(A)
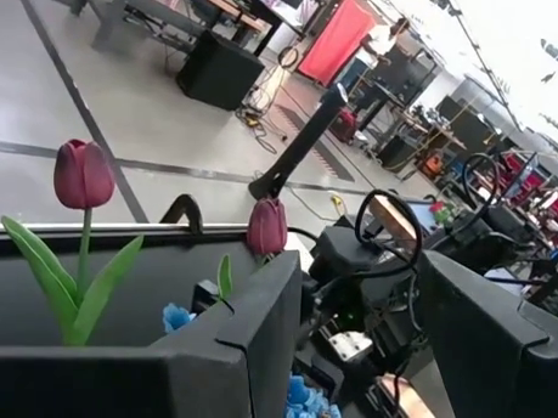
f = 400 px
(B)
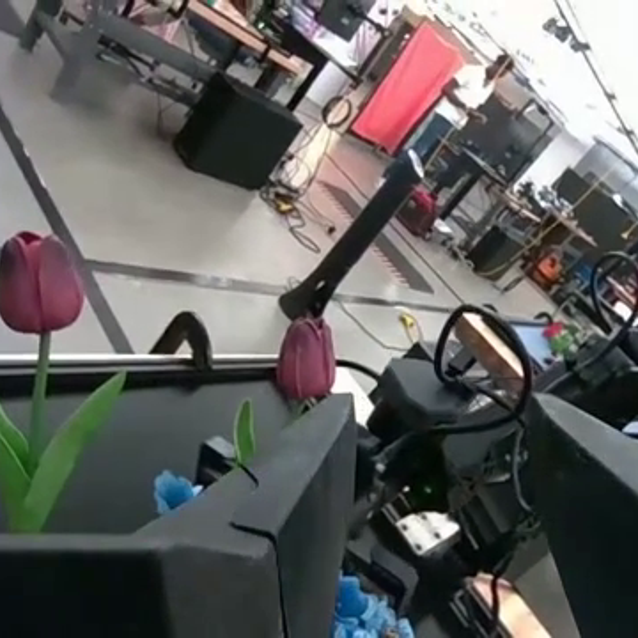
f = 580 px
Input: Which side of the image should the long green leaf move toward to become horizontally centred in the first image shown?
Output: right
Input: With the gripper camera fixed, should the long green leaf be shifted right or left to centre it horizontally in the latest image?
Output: right
